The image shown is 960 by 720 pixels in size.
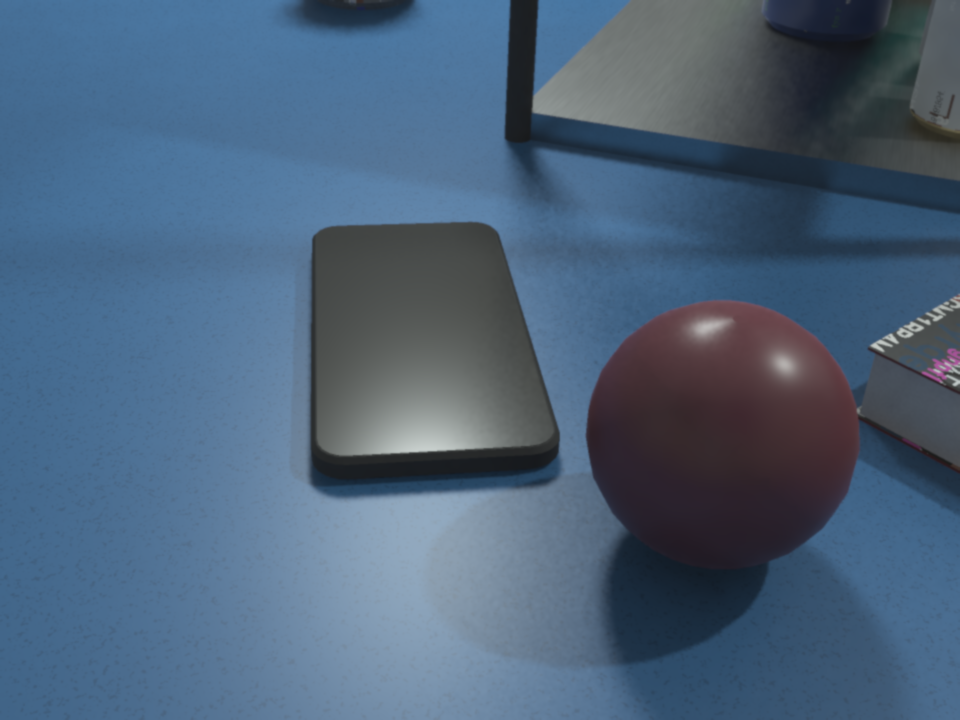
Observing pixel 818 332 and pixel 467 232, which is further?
pixel 467 232

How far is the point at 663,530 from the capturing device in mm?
259

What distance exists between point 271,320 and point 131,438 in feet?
0.246

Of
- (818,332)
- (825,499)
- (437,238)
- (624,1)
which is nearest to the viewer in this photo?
(825,499)

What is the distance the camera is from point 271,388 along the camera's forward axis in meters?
0.347

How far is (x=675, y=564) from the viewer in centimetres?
28.6

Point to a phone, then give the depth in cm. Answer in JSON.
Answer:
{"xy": [422, 355], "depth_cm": 35.1}

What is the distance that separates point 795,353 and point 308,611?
0.131 metres

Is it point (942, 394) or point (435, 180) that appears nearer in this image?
point (942, 394)

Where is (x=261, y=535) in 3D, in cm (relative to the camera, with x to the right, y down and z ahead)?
(-5.7, 4.6, 29.0)

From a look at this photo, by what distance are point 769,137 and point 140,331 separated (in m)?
0.293

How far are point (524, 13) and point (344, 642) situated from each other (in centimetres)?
32.4

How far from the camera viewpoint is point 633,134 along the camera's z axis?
1.668ft

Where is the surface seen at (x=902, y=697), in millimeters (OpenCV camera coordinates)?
(96, 77, 251)

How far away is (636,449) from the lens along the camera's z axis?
10.02 inches

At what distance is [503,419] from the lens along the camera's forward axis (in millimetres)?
323

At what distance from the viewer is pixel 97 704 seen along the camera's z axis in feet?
0.797

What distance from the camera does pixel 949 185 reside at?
0.469m
